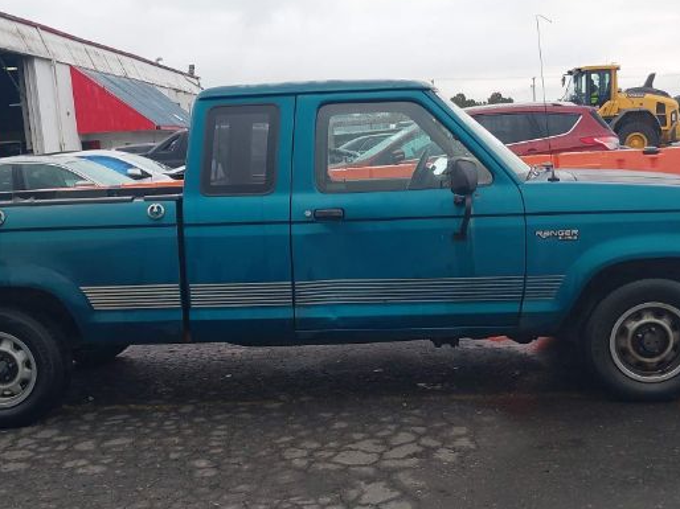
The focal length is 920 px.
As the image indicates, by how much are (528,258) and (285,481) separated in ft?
6.24

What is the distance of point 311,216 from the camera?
5.24 m

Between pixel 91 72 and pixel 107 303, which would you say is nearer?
pixel 107 303

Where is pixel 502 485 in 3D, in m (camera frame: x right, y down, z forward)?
(0.77, 1.11, 4.36)

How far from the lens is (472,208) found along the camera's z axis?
206 inches

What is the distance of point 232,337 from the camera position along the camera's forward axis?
5.45 meters

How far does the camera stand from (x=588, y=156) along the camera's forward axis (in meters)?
11.8

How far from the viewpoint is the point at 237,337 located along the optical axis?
5.46 m

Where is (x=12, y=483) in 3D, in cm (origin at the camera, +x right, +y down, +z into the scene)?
(-170, 119, 468)

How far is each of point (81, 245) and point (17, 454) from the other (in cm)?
124

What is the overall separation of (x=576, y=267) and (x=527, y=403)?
0.92 meters

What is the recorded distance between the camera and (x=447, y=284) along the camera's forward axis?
5.29m

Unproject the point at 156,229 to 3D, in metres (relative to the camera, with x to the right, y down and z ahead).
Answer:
(-1.06, -0.14, 5.28)

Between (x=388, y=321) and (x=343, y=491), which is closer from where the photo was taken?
(x=343, y=491)

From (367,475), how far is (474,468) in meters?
0.54

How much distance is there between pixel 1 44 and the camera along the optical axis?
30.7 metres

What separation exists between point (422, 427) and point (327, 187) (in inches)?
58.4

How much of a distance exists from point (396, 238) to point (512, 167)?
2.74 feet

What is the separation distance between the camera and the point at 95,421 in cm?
565

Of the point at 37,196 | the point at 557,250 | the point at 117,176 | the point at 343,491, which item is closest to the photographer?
the point at 343,491

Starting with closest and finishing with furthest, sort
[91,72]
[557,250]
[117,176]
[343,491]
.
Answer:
[343,491], [557,250], [117,176], [91,72]

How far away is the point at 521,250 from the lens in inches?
207
